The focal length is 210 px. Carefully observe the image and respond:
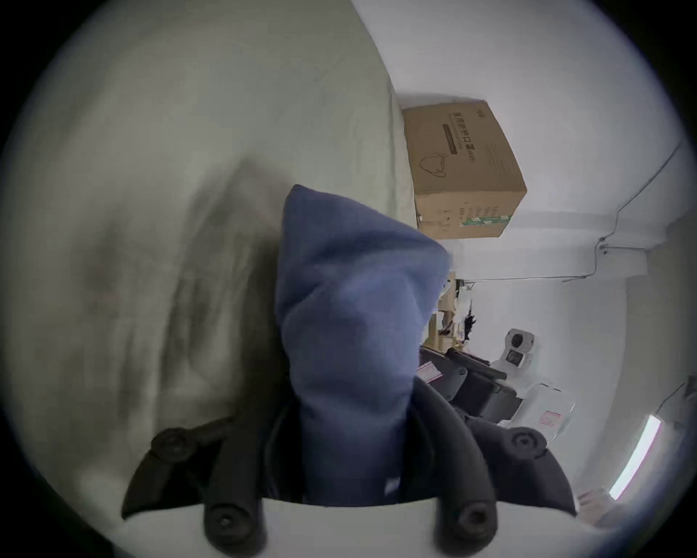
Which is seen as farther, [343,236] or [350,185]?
[350,185]

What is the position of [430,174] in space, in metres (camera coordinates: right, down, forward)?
(0.341, -0.440, 0.750)

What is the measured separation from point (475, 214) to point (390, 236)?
99.1cm

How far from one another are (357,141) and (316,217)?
0.170 meters

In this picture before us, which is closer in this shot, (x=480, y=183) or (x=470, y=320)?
(x=480, y=183)

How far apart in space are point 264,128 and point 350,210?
63 mm

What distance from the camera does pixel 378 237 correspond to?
0.260ft

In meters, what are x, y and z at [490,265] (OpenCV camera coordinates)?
(1.931, -0.203, 2.381)

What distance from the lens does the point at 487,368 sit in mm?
147

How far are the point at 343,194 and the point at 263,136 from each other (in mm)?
87

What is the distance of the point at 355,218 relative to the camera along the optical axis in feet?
0.258

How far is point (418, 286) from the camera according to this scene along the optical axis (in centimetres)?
8.2

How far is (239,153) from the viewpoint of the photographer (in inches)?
2.72

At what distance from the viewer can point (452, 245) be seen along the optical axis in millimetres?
1347

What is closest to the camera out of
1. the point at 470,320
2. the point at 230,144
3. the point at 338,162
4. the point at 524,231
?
the point at 230,144

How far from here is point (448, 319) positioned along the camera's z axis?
1.723m

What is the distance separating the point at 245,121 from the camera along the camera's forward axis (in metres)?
0.067

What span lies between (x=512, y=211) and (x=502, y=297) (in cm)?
228.1

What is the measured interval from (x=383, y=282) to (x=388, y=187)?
286 mm

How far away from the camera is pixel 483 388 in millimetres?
130

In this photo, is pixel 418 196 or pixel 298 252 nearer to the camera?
pixel 298 252

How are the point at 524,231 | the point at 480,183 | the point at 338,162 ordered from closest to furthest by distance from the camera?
the point at 338,162 < the point at 480,183 < the point at 524,231

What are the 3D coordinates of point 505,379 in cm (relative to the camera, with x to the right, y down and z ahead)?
(13.8, 8.8, 13.5)
